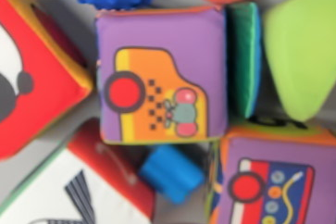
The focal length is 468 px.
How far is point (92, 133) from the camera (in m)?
0.341
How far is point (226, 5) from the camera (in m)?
0.310
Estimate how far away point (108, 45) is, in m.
0.273
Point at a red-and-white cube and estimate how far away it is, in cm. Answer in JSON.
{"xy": [0, 72], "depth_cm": 27.9}
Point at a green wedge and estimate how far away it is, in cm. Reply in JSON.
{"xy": [319, 30], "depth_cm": 27.0}
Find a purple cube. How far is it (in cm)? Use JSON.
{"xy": [276, 195], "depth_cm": 30.0}
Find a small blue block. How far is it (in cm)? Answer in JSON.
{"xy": [171, 172], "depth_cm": 34.7}
